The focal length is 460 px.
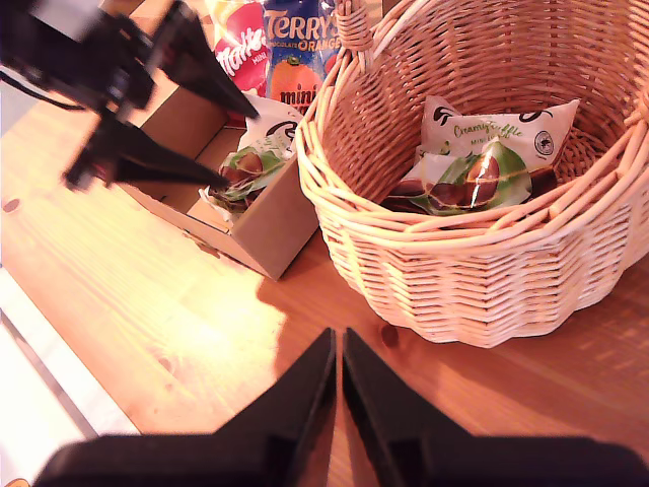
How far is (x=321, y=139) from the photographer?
0.24 m

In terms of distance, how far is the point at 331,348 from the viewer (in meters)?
0.11

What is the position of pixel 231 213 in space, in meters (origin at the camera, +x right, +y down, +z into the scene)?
(-0.080, -0.026, 0.369)

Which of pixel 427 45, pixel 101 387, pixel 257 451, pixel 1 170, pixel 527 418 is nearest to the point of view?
pixel 257 451

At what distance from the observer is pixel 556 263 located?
17.8 cm

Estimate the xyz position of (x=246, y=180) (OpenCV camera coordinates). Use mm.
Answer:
(-67, -53, 365)

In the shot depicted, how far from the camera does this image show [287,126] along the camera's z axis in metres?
0.39

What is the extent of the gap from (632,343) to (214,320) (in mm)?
278

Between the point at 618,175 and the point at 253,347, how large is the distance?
9.91 inches

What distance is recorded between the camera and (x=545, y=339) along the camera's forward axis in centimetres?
26.1

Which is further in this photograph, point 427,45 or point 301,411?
point 427,45

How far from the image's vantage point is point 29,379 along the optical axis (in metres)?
0.40

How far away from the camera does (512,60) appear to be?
1.029 ft

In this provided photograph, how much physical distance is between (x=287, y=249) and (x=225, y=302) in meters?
0.07

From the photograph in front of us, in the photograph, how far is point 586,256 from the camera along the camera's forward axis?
18.5 cm

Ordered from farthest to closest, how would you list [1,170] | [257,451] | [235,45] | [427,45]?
1. [1,170]
2. [235,45]
3. [427,45]
4. [257,451]

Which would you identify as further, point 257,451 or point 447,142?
point 447,142

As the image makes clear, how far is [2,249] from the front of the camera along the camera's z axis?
21.44 inches

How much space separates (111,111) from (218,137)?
20.2 centimetres

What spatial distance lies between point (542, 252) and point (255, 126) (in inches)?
11.63

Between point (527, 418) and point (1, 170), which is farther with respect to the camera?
point (1, 170)

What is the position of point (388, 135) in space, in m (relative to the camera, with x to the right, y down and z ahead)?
(0.039, -0.075, 0.311)

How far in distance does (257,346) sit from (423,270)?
0.18 meters
